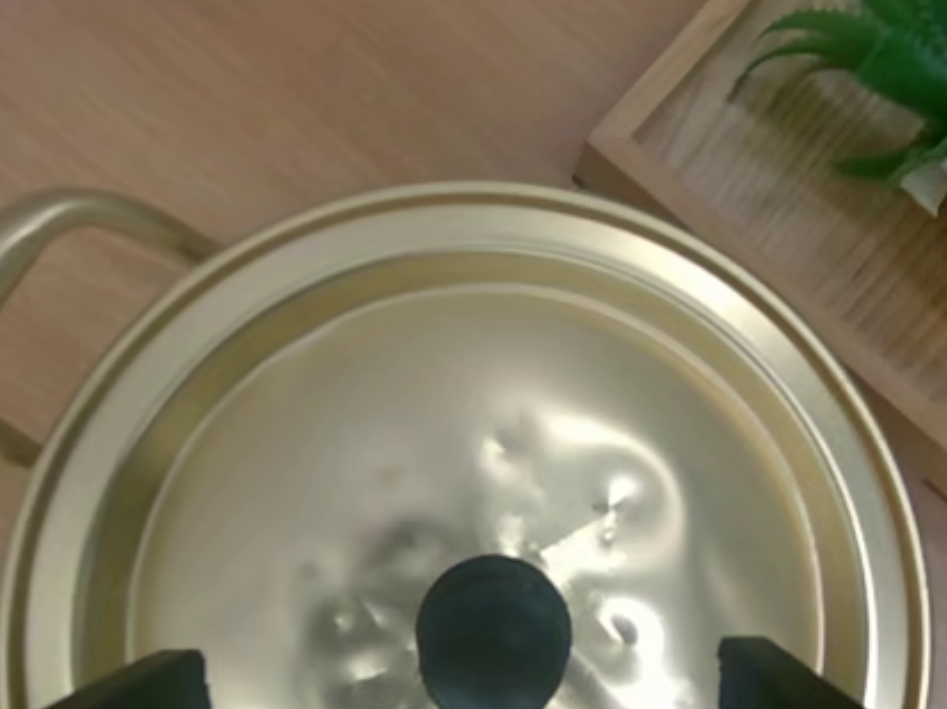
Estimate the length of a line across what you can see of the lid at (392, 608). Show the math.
Physical size ≈ 17.2 cm
Opposite edges: (1, 608), (927, 608)
Apparent size = 927 − 1 = 926 px
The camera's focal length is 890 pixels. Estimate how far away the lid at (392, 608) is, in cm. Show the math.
Depth = focal length × physical size / apparent size = 890 × 17.2 / 926 = 16.5 cm
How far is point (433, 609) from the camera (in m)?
0.141
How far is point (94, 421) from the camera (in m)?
0.157
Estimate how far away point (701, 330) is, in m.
0.177
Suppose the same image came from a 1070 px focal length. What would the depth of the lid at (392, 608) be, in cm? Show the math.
Depth = focal length × physical size / apparent size = 1070 × 17.2 / 926 = 19.9 cm
